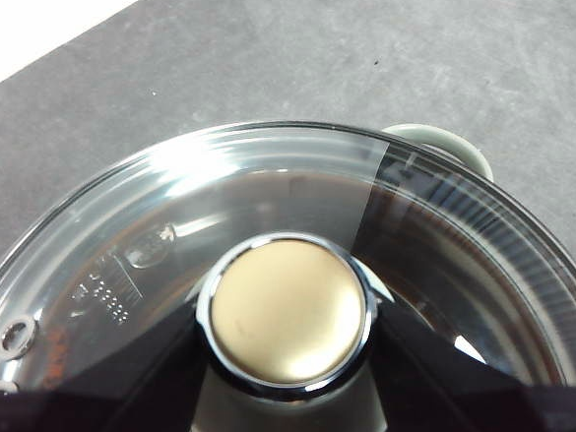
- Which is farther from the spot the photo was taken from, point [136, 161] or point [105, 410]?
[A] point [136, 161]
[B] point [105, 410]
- [A] point [136, 161]
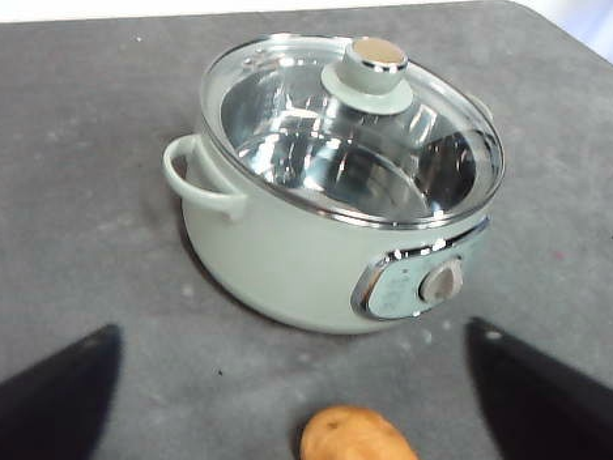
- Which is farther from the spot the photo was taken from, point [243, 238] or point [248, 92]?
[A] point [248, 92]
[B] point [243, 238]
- [A] point [248, 92]
